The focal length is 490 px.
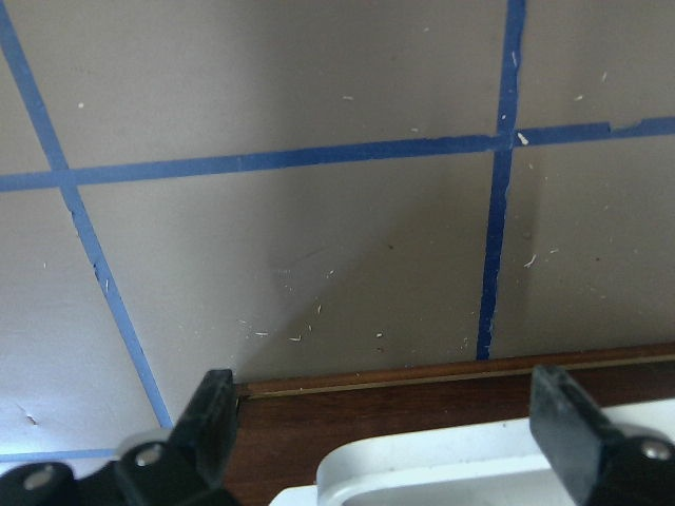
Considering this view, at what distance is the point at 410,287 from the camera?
311mm

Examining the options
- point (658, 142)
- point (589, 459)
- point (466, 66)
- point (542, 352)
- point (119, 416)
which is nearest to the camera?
point (589, 459)

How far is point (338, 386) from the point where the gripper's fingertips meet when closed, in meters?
0.187

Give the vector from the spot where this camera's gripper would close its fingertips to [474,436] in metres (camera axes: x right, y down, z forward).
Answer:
(0.046, 0.044, 0.060)

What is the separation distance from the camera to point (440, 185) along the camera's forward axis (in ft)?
0.895

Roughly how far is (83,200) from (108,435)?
0.682 feet

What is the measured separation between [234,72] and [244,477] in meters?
0.225

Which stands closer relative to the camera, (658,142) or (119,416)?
(658,142)

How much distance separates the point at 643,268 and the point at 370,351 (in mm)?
181

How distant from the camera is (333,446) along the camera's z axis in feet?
0.983

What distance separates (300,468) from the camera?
289 mm

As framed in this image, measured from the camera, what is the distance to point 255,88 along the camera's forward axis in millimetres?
245

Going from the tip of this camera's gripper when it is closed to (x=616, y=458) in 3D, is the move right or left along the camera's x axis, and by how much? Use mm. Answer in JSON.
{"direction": "right", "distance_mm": 43}

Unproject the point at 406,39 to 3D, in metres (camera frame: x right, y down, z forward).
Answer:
(0.029, -0.101, 0.233)

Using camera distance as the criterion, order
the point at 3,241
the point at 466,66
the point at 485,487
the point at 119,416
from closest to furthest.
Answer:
the point at 485,487 → the point at 466,66 → the point at 3,241 → the point at 119,416

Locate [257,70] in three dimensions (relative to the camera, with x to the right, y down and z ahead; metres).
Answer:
(-0.043, -0.089, 0.240)

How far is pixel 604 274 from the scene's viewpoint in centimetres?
30.6

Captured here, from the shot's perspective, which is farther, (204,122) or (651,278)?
(651,278)

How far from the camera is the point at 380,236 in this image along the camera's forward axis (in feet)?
0.953

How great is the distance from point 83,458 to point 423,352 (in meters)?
0.290

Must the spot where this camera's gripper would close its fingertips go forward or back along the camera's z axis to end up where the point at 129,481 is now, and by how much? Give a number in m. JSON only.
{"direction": "back", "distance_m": 0.070}

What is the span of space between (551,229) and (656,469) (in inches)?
8.42

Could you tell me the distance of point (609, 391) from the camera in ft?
1.055

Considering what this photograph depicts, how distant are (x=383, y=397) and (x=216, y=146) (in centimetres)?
19.1

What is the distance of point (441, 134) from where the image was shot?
258 millimetres

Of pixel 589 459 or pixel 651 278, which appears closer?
pixel 589 459

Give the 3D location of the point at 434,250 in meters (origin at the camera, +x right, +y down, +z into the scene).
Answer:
(0.053, -0.001, 0.296)
